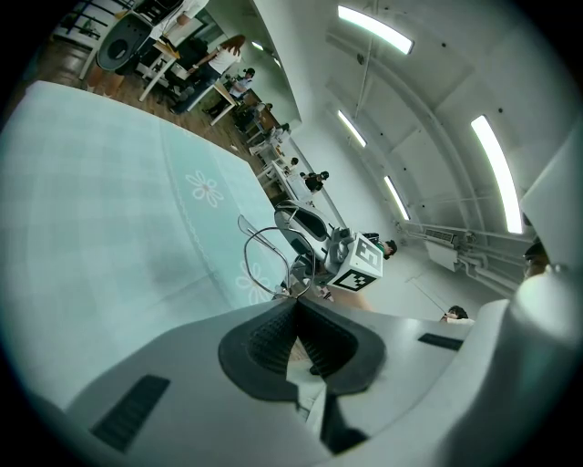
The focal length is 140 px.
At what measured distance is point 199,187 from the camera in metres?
0.377

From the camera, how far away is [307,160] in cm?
391.4

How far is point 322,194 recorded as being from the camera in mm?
3914

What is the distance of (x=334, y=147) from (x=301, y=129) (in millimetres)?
1265

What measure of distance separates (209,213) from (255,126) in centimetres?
490.4

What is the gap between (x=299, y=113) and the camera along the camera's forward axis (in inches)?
138.00

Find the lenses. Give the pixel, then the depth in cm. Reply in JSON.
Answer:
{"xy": [265, 259], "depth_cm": 51.8}

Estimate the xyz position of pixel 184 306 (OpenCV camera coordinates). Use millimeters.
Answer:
(-199, 138, 192)

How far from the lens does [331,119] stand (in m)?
3.684

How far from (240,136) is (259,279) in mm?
4469

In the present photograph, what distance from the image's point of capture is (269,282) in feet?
1.517

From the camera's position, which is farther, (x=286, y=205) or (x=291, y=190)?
(x=291, y=190)

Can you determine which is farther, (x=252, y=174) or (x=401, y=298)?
(x=401, y=298)

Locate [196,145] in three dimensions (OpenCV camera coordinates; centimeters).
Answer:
(-40.9, -35.5, 45.0)

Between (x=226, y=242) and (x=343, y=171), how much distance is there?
416.8 cm

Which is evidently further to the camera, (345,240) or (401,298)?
(401,298)

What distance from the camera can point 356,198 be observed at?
3762mm

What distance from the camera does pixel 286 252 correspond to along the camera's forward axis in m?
0.702
